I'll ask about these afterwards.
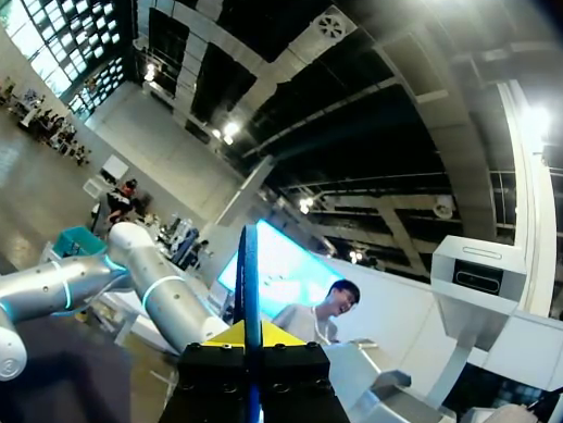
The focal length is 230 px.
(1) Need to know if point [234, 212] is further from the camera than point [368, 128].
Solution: yep
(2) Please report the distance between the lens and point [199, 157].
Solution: ~7.16 m
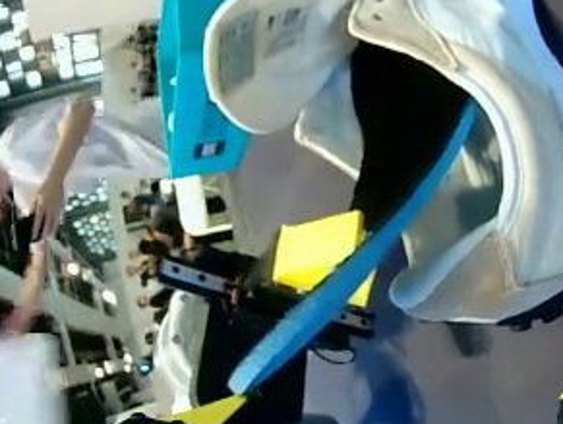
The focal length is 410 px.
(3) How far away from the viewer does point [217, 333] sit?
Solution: ~0.22 m
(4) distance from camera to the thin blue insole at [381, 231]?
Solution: ~0.13 m
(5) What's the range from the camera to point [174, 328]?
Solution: ~0.31 m
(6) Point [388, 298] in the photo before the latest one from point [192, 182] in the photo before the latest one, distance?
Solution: ~6.47 m
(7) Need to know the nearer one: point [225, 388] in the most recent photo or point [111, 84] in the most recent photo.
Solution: point [225, 388] in the most recent photo
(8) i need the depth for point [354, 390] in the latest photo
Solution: ~0.50 m
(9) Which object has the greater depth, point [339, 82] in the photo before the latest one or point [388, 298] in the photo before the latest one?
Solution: point [339, 82] in the photo before the latest one
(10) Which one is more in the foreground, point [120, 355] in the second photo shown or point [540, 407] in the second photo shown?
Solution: point [540, 407] in the second photo shown
